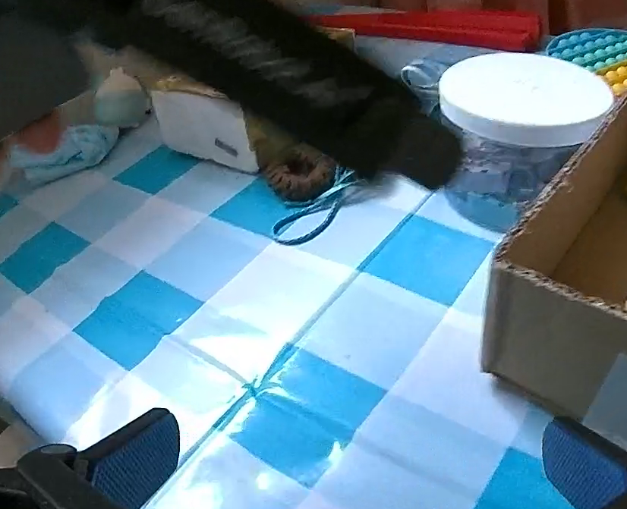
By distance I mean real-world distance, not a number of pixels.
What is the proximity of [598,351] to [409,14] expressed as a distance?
1.600ft

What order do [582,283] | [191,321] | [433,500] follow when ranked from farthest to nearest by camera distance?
[191,321] → [582,283] → [433,500]

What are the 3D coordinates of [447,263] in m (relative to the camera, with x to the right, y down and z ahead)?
(0.070, 0.004, 0.290)

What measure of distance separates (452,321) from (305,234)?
0.345 feet

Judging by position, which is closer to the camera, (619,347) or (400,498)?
(619,347)

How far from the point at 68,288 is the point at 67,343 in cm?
4.7

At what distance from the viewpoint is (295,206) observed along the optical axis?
13.60 inches

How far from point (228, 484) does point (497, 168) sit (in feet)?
0.662

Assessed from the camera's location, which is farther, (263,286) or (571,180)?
(263,286)

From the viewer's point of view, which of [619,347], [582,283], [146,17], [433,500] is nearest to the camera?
[146,17]

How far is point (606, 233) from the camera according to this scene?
0.917 feet

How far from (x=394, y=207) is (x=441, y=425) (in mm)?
151

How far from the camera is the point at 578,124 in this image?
25.3cm

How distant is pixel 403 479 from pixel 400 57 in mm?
423

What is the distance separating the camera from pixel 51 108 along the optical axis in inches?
5.24

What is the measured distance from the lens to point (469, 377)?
0.232 meters

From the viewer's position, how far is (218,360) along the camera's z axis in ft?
0.849

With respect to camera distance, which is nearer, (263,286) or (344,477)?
(344,477)

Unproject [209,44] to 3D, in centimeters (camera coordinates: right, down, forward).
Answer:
(-1.7, -3.4, 8.6)

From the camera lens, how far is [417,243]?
305 mm

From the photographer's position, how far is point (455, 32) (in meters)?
0.527

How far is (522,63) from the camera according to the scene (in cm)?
31.1

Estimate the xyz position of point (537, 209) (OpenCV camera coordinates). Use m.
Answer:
(0.084, -0.018, 0.203)
